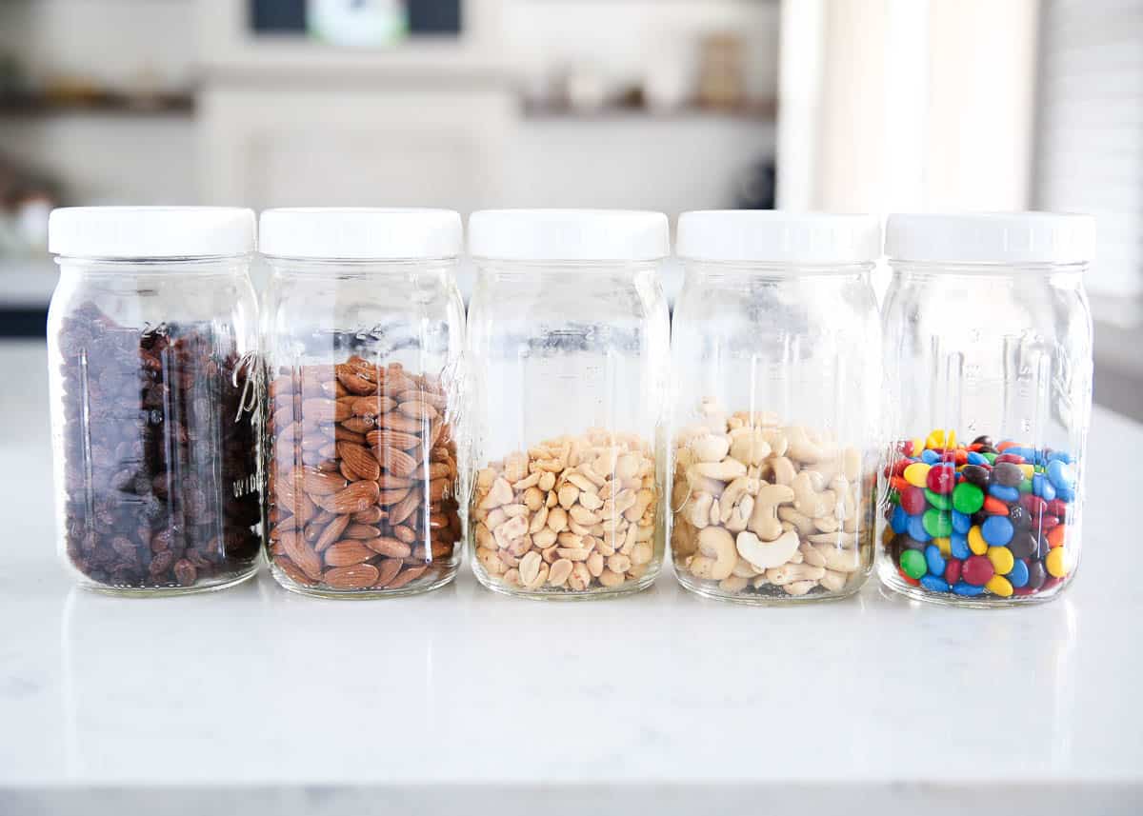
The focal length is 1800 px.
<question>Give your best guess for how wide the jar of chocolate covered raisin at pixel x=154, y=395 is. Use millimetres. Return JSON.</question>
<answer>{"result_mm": 93}</answer>
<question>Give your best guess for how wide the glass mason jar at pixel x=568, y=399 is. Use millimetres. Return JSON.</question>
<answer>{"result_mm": 86}</answer>
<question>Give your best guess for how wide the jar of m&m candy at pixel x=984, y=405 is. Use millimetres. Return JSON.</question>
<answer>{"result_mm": 90}</answer>
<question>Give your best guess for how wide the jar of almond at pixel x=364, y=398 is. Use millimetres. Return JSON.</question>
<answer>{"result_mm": 85}</answer>
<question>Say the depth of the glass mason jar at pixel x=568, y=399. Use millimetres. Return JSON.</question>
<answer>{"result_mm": 820}</answer>
